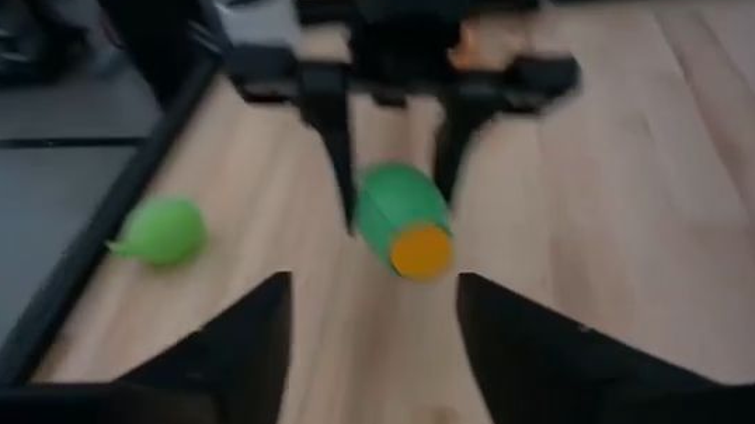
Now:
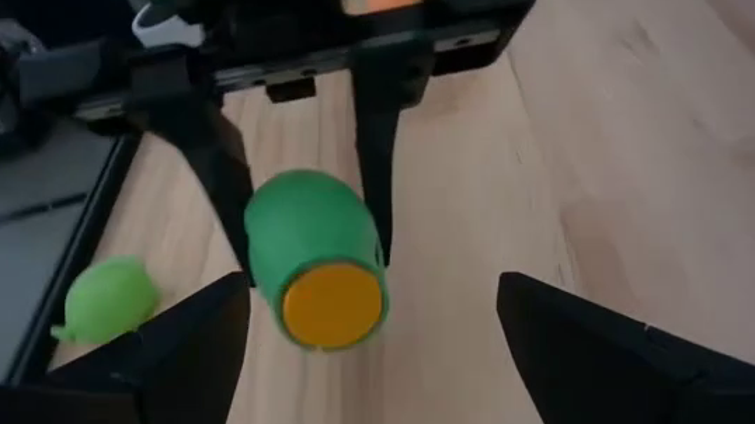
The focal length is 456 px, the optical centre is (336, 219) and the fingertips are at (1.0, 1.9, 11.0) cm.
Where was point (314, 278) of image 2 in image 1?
[417, 237]
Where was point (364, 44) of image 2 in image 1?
[460, 88]
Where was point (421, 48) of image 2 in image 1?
[499, 100]
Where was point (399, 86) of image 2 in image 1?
[478, 119]
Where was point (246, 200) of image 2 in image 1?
[351, 177]
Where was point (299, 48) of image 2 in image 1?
[409, 77]
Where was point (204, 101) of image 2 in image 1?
[345, 99]
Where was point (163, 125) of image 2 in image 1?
[313, 109]
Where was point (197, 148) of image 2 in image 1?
[334, 129]
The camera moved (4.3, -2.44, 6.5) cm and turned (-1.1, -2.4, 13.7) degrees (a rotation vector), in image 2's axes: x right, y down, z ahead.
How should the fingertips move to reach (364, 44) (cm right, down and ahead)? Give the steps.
Same point in image 1: (460, 88)
Lens distortion: small
Without the rotation = (460, 88) rotated by (1.1, 2.4, -13.7) degrees = (445, 49)
Shift in x = 445 − 364 = 81 px
Pixels from centre = 445 − 336 = 109 px
Depth = (focal length × move right − pixels from centre × move ahead) ÷ shift = (456 × 4.3 − 109 × 6.5) ÷ 81 = (1960.8 − 708.5) ÷ 81 = 1252.3 ÷ 81 = 15.5 cm
Right of the camera = (x − centre x) × depth ÷ focal length = (364 − 336) × 15.5 ÷ 456 = 1.0 cm
Down from the camera = (y − centre y) × depth ÷ focal length = (44 − 219) × 15.5 ÷ 456 = -5.9 cm
From the fingertips = (right, down, depth) − fingertips = (1.0, -5.9, 15.5) − (1.0, 1.9, 11.0) = (0.0, -7.8, 4.5) cm
Between the fingers? no
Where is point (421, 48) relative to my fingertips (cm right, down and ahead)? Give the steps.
Same point in image 1: (499, 100)
Lens distortion: small
Without the rotation = (499, 100) rotated by (1.1, 2.4, -13.7) degrees = (487, 51)
Shift in x = 487 − 421 = 66 px
Pixels from centre = 487 − 336 = 151 px
Depth = (focal length × move right − pixels from centre × move ahead) ÷ shift = (456 × 4.3 − 151 × 6.5) ÷ 66 = (1960.8 − 981.5) ÷ 66 = 979.3 ÷ 66 = 14.8 cm
Right of the camera = (x − centre x) × depth ÷ focal length = (421 − 336) × 14.8 ÷ 456 = 2.8 cm
Down from the camera = (y − centre y) × depth ÷ focal length = (48 − 219) × 14.8 ÷ 456 = -5.6 cm
From the fingertips = (right, down, depth) − fingertips = (2.8, -5.6, 14.8) − (1.0, 1.9, 11.0) = (1.8, -7.5, 3.8) cm
Between the fingers? no
